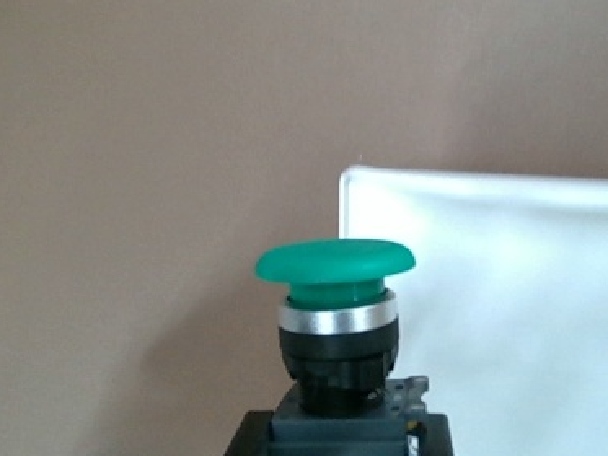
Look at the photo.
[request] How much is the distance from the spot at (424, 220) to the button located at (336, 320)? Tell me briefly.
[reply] approx 0.19 metres
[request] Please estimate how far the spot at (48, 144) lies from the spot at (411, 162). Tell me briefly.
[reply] roughly 0.23 metres
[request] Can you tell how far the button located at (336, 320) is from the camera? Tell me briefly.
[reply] Roughly 0.15 metres.
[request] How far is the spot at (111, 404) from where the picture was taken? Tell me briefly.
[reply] Maybe 0.45 metres.
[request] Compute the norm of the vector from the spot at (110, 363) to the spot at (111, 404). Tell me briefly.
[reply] Estimated: 0.03 metres.
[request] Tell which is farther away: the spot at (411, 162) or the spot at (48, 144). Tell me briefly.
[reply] The farther one is the spot at (48, 144).
